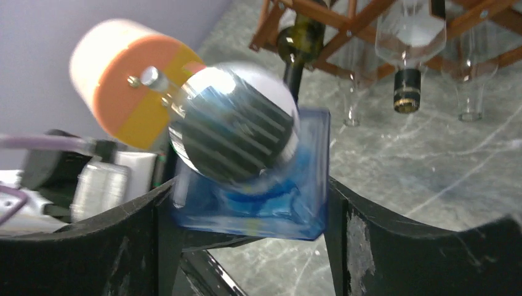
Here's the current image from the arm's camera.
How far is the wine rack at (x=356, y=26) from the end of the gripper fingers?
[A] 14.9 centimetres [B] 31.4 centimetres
[B]

